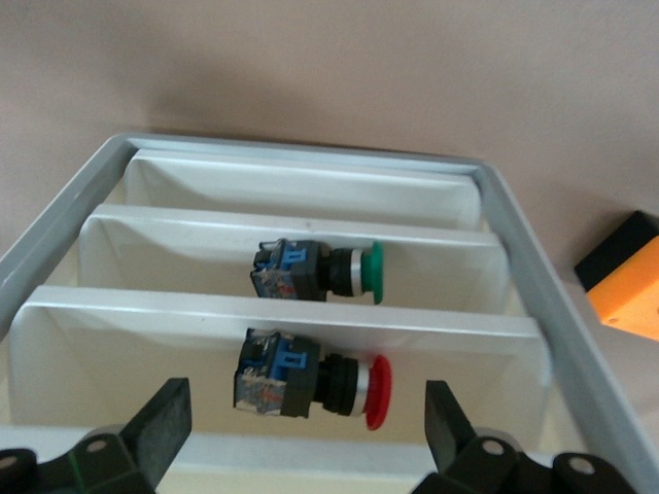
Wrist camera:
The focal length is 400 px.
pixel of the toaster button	toaster button not visible
finger-to-red-capped button gap	3 cm
green-capped button pixel	x=315, y=272
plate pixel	not visible
